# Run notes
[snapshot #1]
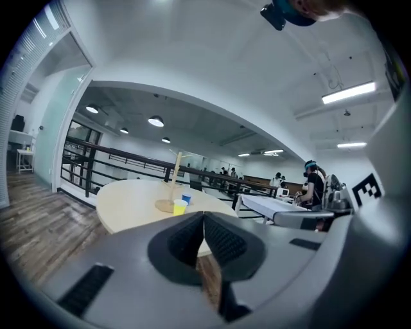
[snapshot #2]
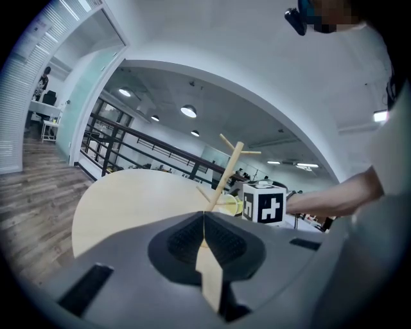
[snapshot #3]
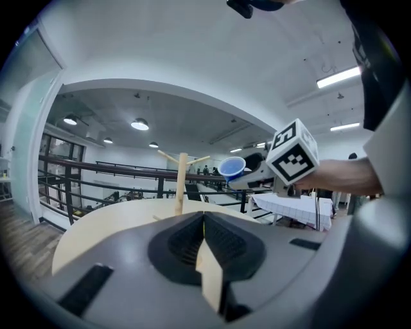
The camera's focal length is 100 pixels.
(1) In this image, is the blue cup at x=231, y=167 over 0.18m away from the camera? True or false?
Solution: True
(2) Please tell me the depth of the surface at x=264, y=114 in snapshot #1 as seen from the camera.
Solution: About 1.95m
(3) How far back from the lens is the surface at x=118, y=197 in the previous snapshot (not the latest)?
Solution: About 0.27m
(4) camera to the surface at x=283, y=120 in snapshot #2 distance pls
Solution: About 1.29m
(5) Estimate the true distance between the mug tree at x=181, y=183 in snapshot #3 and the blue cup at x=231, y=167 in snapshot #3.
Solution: About 0.15m
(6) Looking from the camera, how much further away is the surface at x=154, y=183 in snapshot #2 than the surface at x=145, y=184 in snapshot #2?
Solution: About 0.08m
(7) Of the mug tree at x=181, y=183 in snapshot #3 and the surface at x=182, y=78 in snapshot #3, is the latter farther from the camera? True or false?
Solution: True
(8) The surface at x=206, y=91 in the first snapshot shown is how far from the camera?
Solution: About 1.51m
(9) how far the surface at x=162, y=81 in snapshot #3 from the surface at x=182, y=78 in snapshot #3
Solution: About 0.31m
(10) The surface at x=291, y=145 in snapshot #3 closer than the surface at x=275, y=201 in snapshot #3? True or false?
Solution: True
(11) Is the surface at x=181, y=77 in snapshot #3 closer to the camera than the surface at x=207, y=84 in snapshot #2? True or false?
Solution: True
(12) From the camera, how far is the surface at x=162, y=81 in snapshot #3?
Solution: About 1.01m
